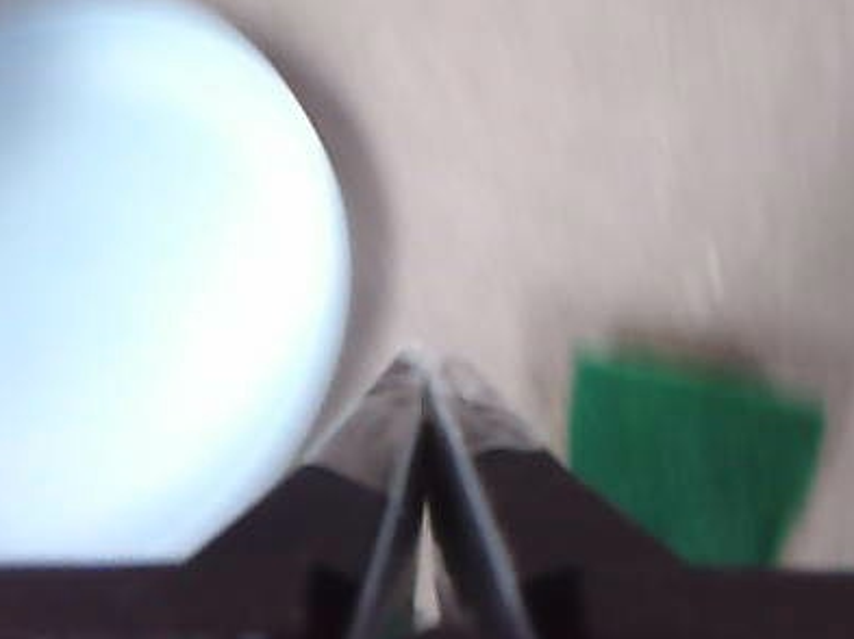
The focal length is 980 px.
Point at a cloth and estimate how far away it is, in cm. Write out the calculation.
Pixel: (694, 450)
Edges: (567, 436), (816, 475)
Size in the image = sqrt((816 - 567)^2 + (475 - 436)^2) = 252 px
Physical size ≈ 6.5 cm
Distance from the camera = focal length * physical size / size in the image = 980 * 6.5 / 252 = 25.3 cm
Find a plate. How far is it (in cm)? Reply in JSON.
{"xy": [40, 274], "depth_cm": 33.4}
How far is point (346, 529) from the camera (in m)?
0.09
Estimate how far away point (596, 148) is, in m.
0.33
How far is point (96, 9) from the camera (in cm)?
34.9
